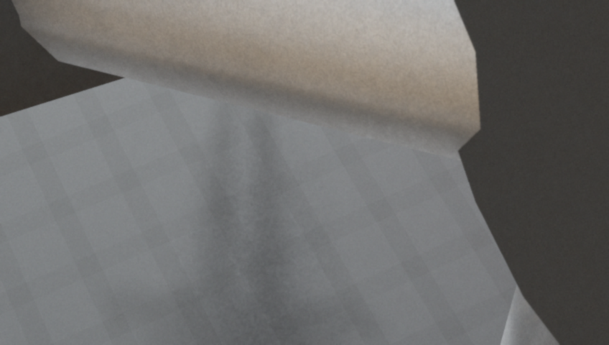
Give me the range from the camera to pixel (526, 42).

approx. 23.6 cm

What distance is there between pixel (237, 108) and pixel (202, 227)?

approx. 7.0 cm

Report the depth value at pixel (237, 108).

approx. 72.8 cm

How far is pixel (393, 155) from pixel (467, 129)?

approx. 43.7 cm

